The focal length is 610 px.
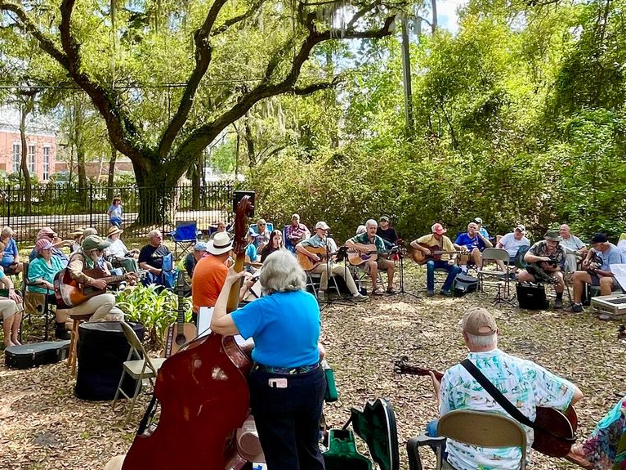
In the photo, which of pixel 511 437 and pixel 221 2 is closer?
pixel 511 437

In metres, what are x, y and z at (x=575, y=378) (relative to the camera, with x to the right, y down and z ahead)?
(2.59, 1.41, 5.76)

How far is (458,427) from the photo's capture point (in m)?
2.83

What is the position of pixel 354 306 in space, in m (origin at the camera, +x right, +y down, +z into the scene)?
(0.66, 1.14, 9.58)

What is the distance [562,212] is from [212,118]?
14699 mm

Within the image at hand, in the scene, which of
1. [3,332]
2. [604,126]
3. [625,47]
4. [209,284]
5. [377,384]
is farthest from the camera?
[625,47]

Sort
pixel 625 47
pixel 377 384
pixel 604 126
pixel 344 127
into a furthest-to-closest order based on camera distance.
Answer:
pixel 344 127
pixel 625 47
pixel 604 126
pixel 377 384

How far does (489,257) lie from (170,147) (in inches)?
489

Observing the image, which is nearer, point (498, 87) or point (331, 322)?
point (331, 322)

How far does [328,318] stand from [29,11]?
13677mm

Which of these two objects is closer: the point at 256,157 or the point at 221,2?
the point at 221,2

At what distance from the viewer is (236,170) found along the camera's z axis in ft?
104

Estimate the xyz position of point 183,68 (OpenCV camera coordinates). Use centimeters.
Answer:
(-461, -601, 2270)

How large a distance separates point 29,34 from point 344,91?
13115mm

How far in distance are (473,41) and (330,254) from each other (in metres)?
12.7

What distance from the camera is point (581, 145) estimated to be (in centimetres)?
1302

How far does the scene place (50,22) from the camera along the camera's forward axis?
1799 centimetres

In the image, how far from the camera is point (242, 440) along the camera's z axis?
3065 millimetres

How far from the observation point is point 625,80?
711 inches

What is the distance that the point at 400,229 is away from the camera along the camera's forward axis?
1493cm

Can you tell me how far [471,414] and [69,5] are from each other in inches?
595

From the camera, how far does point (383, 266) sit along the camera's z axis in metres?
10.5

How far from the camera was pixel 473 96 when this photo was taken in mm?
18947
